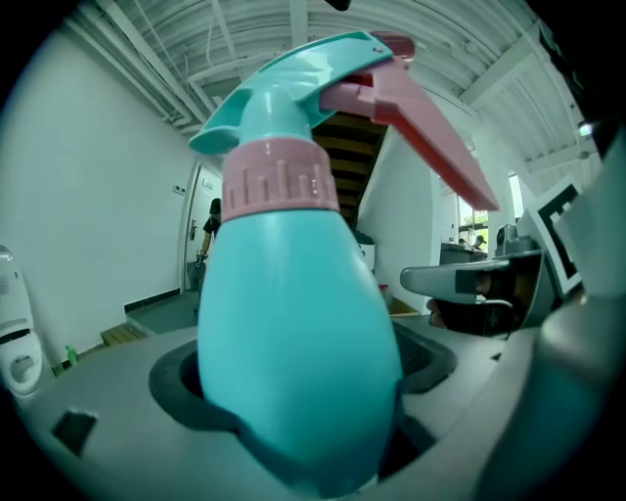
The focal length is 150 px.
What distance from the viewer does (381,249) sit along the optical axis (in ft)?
5.529

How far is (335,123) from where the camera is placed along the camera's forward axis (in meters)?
1.322

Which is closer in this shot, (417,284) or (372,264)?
(417,284)

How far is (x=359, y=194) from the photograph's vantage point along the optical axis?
2127 millimetres

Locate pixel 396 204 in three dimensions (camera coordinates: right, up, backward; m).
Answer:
(0.870, 0.475, -1.406)

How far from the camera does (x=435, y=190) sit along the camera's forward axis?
35.21 inches

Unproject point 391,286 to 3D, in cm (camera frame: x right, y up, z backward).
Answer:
(78.5, -37.9, -137.3)

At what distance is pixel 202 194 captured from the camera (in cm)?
204.0

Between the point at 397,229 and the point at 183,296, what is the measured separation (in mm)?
2893

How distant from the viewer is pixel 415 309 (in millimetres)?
974

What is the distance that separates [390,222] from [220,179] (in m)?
3.013

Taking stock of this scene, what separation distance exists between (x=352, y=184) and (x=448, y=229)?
6825mm

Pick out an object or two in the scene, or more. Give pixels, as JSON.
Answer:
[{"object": "spray bottle", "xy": [292, 323]}]

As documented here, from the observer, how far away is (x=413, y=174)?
1110 mm

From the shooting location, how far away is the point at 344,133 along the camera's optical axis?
1.458 meters

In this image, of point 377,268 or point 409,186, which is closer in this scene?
point 409,186

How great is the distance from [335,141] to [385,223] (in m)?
1.162
